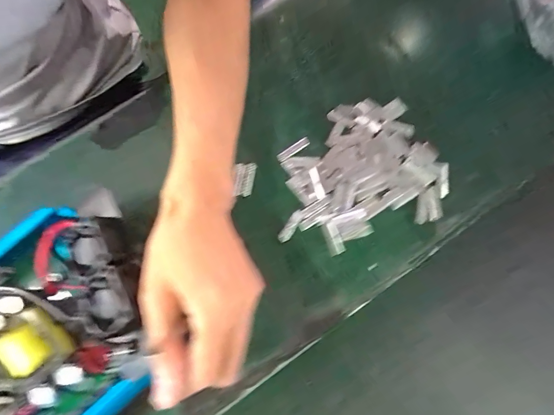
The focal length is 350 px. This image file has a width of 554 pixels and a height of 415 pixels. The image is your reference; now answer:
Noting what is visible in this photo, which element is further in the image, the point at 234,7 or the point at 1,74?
the point at 1,74

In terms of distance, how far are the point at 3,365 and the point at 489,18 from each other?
56.4 cm

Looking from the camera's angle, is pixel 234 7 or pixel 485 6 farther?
pixel 485 6

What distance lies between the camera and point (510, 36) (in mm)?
388

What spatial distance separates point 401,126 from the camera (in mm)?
351

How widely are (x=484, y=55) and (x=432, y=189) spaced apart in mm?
212

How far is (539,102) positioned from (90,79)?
1.659ft

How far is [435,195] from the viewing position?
34.8cm

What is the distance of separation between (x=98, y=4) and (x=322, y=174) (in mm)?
331

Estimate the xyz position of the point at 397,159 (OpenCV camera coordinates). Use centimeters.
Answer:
(11.5, -4.6, 35.1)

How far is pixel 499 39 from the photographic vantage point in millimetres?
403

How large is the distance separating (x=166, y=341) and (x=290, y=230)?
0.15 metres

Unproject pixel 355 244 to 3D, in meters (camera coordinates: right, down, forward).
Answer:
(0.073, 0.035, 0.336)

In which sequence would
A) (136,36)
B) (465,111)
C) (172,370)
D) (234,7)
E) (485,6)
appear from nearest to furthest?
(172,370), (234,7), (485,6), (136,36), (465,111)

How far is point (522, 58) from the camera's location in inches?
15.15

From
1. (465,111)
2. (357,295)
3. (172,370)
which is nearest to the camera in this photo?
(172,370)

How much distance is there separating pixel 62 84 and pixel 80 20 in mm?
77

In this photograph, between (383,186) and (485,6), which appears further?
(485,6)

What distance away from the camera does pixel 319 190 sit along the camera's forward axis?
0.33m

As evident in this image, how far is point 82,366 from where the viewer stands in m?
0.26

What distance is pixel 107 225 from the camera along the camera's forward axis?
0.25 meters

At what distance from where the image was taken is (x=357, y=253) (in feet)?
1.09

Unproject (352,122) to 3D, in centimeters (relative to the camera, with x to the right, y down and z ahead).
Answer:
(7.1, -8.1, 34.3)
